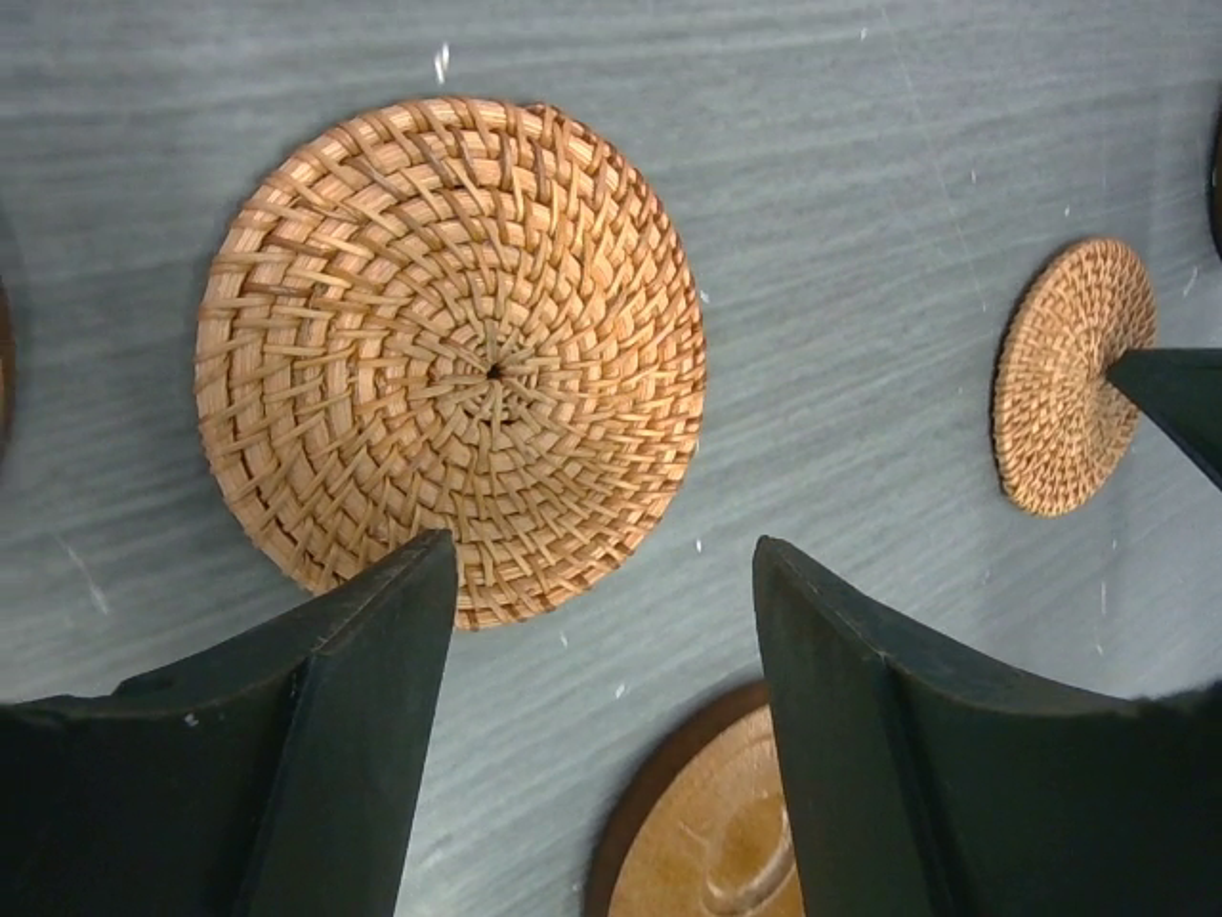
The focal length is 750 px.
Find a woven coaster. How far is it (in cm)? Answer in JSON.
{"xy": [451, 339], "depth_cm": 14.3}
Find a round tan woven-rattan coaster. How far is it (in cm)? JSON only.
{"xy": [1062, 425], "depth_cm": 26.4}
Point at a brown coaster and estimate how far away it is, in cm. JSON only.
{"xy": [694, 845], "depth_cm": 20.8}
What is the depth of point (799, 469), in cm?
20.8
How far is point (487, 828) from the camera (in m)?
0.180
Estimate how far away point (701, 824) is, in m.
0.207
